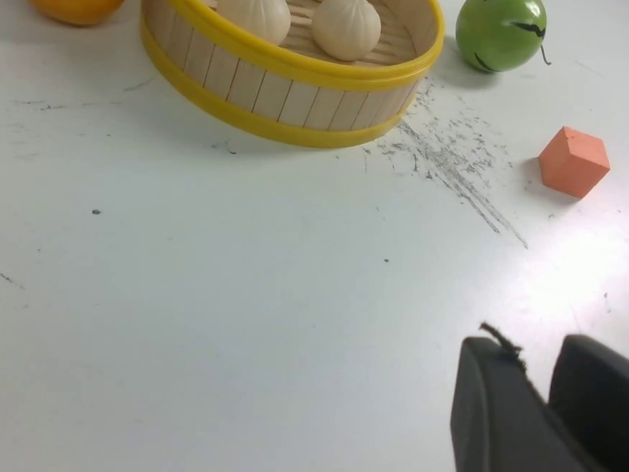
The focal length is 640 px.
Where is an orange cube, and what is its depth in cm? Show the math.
Position in the image: (572, 158)
Edges: (542, 151), (605, 174)
Size in the image = sqrt((605 - 542)^2 + (174 - 151)^2) = 67 px
True size ≈ 5.0 cm
Distance from the camera = focal length * true size / size in the image = 640 * 5.0 / 67 = 47.8 cm
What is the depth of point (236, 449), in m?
0.301
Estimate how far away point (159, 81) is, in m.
0.453
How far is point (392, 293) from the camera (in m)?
0.392
